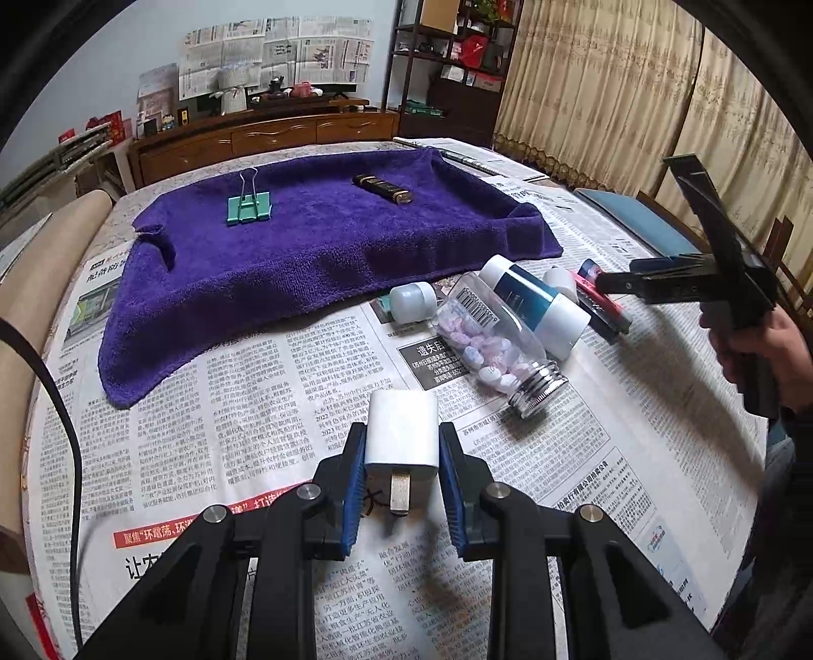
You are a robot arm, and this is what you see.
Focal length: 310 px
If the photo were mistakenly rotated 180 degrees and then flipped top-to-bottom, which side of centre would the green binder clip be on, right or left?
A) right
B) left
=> A
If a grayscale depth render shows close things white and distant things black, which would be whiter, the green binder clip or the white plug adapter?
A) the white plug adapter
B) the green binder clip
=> A
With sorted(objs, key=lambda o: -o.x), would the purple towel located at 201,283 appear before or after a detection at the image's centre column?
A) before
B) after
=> B
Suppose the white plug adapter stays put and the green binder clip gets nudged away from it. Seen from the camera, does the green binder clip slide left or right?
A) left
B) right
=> A
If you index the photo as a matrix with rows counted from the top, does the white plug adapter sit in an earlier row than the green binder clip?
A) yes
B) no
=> B
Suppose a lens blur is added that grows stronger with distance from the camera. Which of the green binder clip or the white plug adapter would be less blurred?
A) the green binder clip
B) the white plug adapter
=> B
